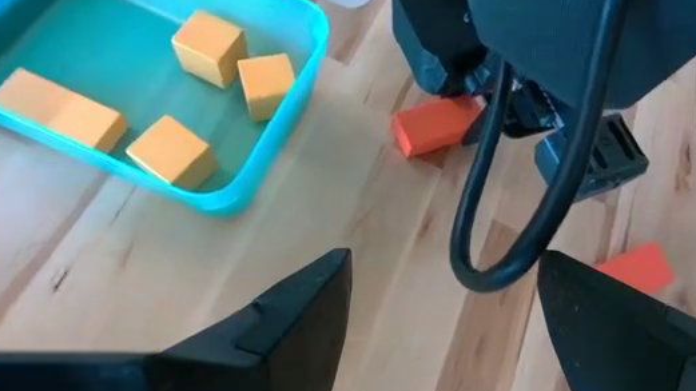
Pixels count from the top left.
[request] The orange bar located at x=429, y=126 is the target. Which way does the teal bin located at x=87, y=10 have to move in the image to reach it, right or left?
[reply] Right
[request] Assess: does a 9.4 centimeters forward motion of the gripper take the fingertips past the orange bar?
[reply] No
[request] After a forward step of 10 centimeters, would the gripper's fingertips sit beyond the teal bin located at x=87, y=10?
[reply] No
